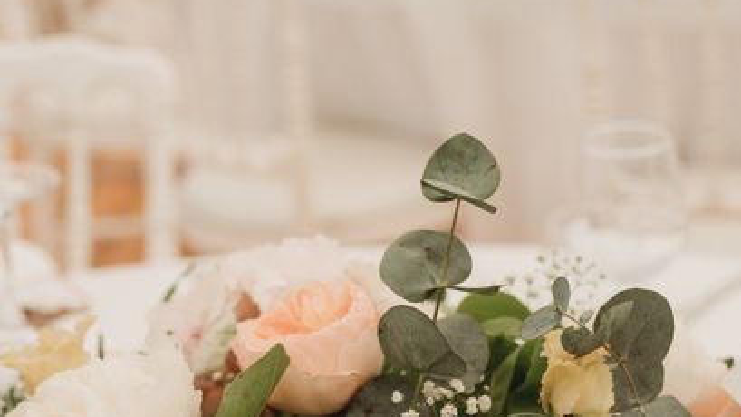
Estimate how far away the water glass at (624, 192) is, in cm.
134.9
